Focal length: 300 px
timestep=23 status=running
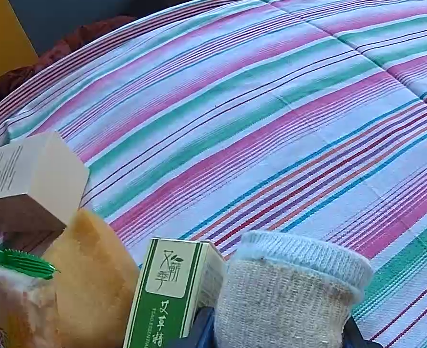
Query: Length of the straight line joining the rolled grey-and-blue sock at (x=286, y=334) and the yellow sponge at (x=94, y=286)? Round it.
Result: Just about 9 centimeters.
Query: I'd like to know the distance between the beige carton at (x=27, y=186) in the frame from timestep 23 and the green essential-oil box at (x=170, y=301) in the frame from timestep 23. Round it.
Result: Estimated: 12 centimeters.
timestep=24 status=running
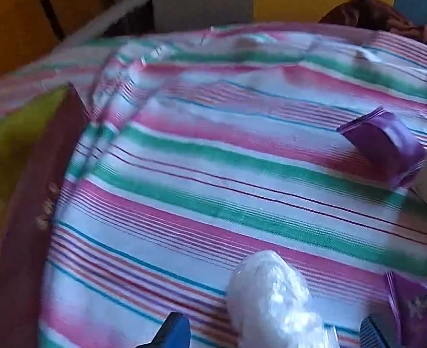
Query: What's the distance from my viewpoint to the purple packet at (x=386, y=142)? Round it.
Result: Maybe 17 centimeters.
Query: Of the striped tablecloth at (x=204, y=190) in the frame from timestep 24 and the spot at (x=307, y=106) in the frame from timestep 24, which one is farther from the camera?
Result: The spot at (x=307, y=106) in the frame from timestep 24 is the more distant one.
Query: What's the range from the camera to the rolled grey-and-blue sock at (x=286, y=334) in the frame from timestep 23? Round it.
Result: 8 centimeters from the camera.
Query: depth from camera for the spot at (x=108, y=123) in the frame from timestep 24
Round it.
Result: It's 29 centimeters away.
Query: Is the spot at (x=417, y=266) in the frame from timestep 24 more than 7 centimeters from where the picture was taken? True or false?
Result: True
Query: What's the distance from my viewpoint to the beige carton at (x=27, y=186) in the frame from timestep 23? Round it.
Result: The beige carton at (x=27, y=186) in the frame from timestep 23 sits about 16 centimeters away.
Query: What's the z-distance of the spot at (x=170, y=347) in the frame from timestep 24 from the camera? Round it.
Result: Estimated at 9 centimeters.
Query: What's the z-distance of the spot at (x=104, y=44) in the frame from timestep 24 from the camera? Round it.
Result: Estimated at 45 centimeters.
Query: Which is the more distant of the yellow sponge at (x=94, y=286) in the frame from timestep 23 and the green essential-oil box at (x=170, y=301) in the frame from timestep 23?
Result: It's the yellow sponge.
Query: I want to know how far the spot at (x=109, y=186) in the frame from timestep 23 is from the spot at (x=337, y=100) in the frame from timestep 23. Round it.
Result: About 17 centimeters.
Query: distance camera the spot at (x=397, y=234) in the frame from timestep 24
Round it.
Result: Close to 16 centimeters.
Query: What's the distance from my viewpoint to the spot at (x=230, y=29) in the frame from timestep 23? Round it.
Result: Roughly 29 centimeters.
